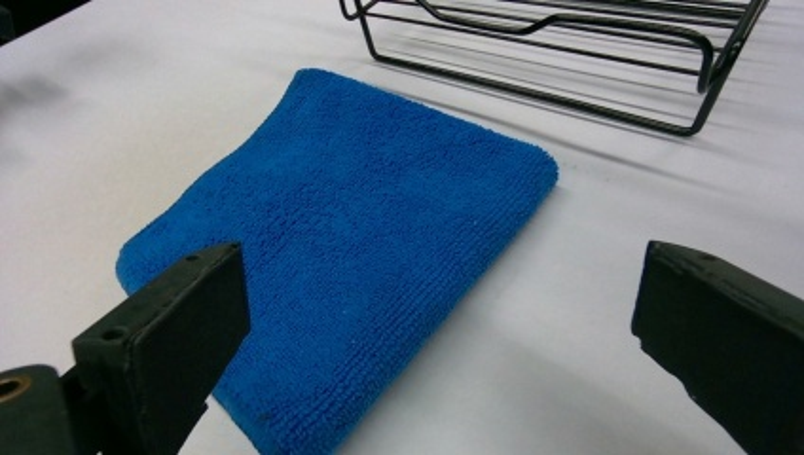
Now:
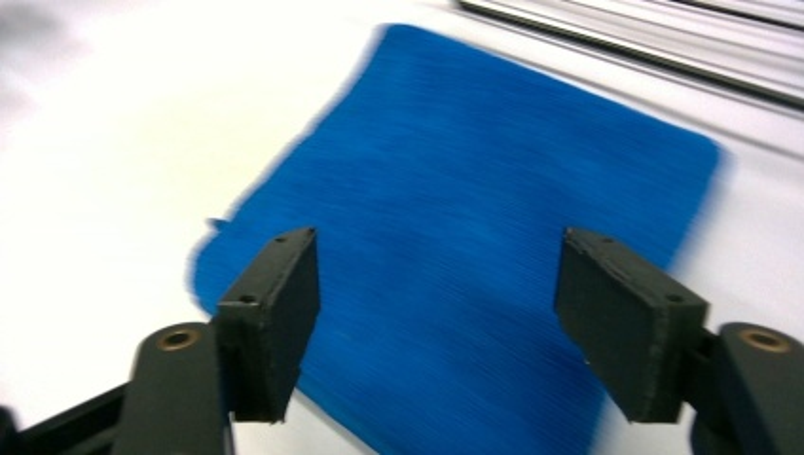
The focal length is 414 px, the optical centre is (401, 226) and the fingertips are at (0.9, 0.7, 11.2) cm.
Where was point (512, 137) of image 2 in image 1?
[386, 154]
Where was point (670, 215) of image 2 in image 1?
[501, 215]
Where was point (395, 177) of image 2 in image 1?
[285, 187]
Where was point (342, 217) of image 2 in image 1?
[235, 215]
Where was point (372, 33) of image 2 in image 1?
[294, 76]
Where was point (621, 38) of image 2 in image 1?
[499, 75]
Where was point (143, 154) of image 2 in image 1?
[104, 181]
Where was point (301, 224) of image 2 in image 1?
[206, 224]
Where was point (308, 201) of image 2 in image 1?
[214, 205]
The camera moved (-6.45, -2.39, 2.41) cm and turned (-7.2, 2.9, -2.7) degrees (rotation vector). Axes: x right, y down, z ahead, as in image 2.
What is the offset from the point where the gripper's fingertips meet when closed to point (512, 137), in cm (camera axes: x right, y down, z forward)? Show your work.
Match in image 1: (386, 154)
Lens distortion: small
Corrected for the turn = (386, 154) rotated by (7.2, -2.9, 2.7) degrees = (369, 97)
Parallax in x = 369 - 512 = -143 px
Pixels from centre = 369 - 401 = -32 px
Depth = (focal length * move right - pixels from centre * move ahead) / parallax = (414 * (-6.45) - (-32) * 2.41) / (-143) = (-2670.3 - (-77.12)) / (-143) = -2593.18 / (-143) = 18.1 cm
Right of the camera = (x - centre x) * depth / focal length = (512 - 401) * 18.1 / 414 = 4.9 cm
Down from the camera = (y - centre y) * depth / focal length = (137 - 226) * 18.1 / 414 = -3.9 cm
From the fingertips = (right, down, depth) - fingertips = (4.9, -3.9, 18.1) - (0.9, 0.7, 11.2) = (4.0, -4.6, 6.9) cm
Between the fingers? no
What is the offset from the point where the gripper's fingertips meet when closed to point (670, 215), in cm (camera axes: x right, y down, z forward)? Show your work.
Match in image 1: (501, 215)
Lens distortion: small
Corrected for the turn = (501, 215) rotated by (7.2, -2.9, 2.7) degrees = (482, 167)
Parallax in x = 482 - 670 = -188 px
Pixels from centre = 482 - 401 = 81 px
Depth = (focal length * move right - pixels from centre * move ahead) / parallax = (414 * (-6.45) - 81 * 2.41) / (-188) = (-2670.3 - 195.21) / (-188) = -2865.51 / (-188) = 15.2 cm
Right of the camera = (x - centre x) * depth / focal length = (670 - 401) * 15.2 / 414 = 9.9 cm
Down from the camera = (y - centre y) * depth / focal length = (215 - 226) * 15.2 / 414 = -0.4 cm
From the fingertips = (right, down, depth) - fingertips = (9.9, -0.4, 15.2) - (0.9, 0.7, 11.2) = (9.0, -1.1, 4.0) cm
Between the fingers? no
